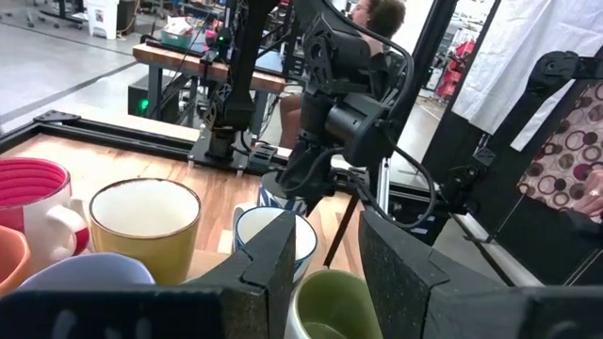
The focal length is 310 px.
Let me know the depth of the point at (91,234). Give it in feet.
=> 0.9 ft
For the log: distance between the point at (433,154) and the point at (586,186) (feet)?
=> 5.0 ft
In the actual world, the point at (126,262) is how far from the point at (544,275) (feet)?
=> 8.6 ft
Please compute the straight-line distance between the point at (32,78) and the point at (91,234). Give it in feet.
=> 13.0 ft
